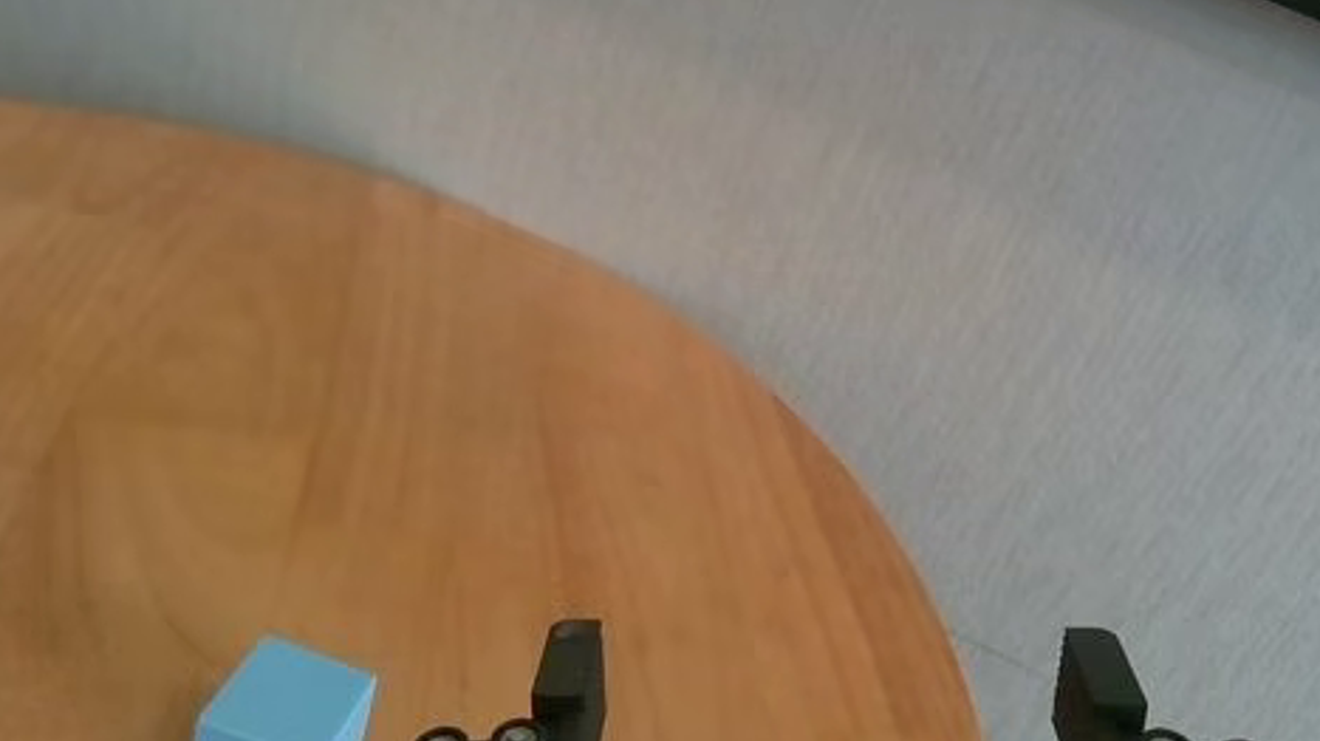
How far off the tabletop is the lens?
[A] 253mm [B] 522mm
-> [A] 253mm
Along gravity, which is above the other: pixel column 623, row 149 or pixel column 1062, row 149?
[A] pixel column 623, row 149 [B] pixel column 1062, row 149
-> [B] pixel column 1062, row 149
